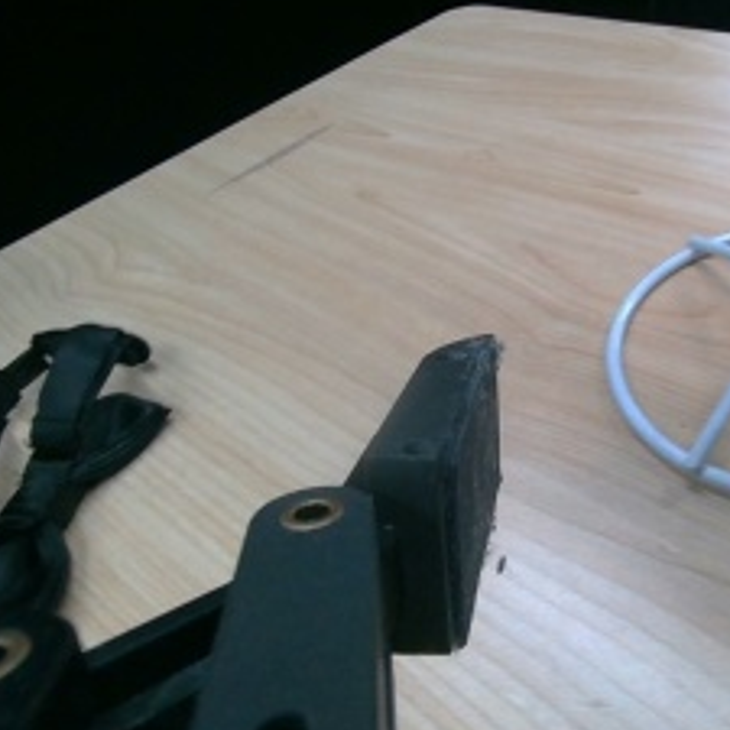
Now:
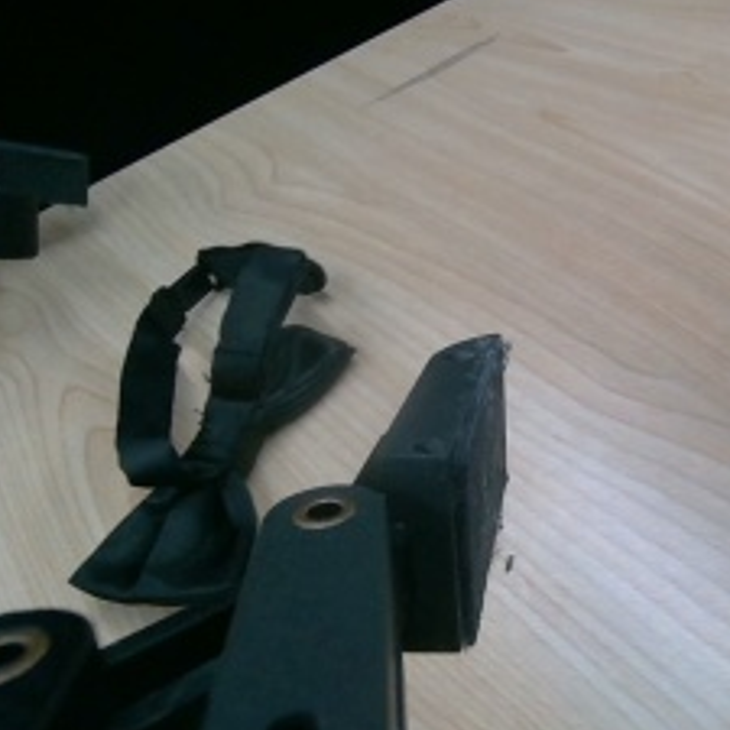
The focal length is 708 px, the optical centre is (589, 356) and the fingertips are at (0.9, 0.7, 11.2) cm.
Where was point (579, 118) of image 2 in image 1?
[390, 195]
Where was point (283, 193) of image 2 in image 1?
[124, 278]
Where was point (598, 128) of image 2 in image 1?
[405, 203]
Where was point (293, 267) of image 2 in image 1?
[110, 343]
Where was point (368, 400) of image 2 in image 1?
[180, 452]
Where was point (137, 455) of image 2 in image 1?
out of view
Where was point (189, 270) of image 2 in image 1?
[24, 352]
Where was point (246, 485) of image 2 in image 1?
[63, 533]
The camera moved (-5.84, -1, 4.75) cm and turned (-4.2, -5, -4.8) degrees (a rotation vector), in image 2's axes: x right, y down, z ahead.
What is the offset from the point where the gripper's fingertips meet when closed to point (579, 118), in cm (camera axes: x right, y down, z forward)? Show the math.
In image 1: (390, 195)
Lens distortion: small
With the camera's turn undone = (390, 195) rotated by (4.2, 5, 4.8) degrees = (468, 130)
Disparity in x = 468 - 579 = -111 px
Pixels from centre = 468 - 589 = -121 px
Depth = (focal length × move right - pixels from centre × move ahead) / disparity = (708 × (-5.84) - (-121) × 4.75) / (-111) = (-4134.72 - (-574.75)) / (-111) = -3559.97 / (-111) = 32.1 cm
Right of the camera = (x - centre x) × depth / focal length = (579 - 589) × 32.1 / 708 = -0.5 cm
Down from the camera = (y - centre y) × depth / focal length = (118 - 356) × 32.1 / 708 = -10.8 cm
Offset = (right, down, depth) - fingertips = (-0.5, -10.8, 32.1) - (0.9, 0.7, 11.2) = (-1.4, -11.5, 20.9) cm
Between the fingers? no
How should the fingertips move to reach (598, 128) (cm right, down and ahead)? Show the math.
In image 1: (405, 203)
Lens distortion: small
With the camera's turn undone = (405, 203) rotated by (4.2, 5, 4.8) degrees = (482, 139)
Disparity in x = 482 - 598 = -116 px
Pixels from centre = 482 - 589 = -107 px
Depth = (focal length × move right - pixels from centre × move ahead) / disparity = (708 × (-5.84) - (-107) × 4.75) / (-116) = (-4134.72 - (-508.25)) / (-116) = -3626.47 / (-116) = 31.3 cm
Right of the camera = (x - centre x) × depth / focal length = (598 - 589) × 31.3 / 708 = 0.4 cm
Down from the camera = (y - centre y) × depth / focal length = (128 - 356) × 31.3 / 708 = -10.1 cm
Offset = (right, down, depth) - fingertips = (0.4, -10.1, 31.3) - (0.9, 0.7, 11.2) = (-0.5, -10.8, 20.1) cm
Between the fingers? no
